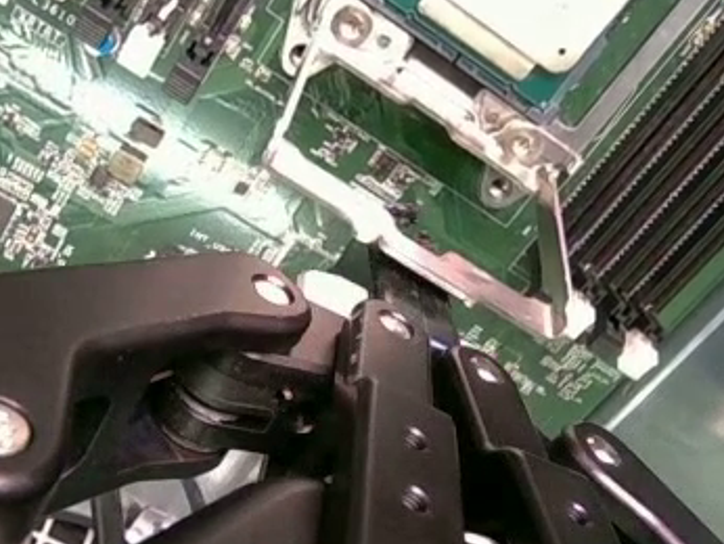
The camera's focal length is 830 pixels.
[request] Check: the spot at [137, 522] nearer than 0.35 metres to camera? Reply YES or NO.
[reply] YES.
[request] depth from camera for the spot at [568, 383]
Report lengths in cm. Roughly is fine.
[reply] 23 centimetres.
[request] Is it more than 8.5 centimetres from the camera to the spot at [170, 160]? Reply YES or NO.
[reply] YES.
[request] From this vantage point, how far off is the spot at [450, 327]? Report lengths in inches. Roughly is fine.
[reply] 6 inches.
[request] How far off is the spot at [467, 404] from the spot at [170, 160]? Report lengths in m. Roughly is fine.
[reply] 0.11 metres.
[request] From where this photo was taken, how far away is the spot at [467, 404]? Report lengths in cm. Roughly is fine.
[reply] 12 centimetres.
